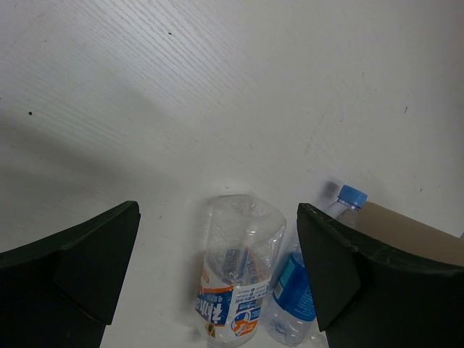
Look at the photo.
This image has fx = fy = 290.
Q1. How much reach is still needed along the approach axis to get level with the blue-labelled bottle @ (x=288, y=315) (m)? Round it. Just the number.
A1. 0.01

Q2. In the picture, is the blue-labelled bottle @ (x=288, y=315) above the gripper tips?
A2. no

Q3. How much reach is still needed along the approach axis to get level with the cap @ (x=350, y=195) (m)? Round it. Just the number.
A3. 0.13

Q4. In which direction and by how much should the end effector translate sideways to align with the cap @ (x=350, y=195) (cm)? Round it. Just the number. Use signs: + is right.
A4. +16

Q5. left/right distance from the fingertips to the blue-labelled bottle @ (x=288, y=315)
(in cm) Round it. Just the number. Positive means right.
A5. +9

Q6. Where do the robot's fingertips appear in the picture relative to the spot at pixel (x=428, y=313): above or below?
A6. above

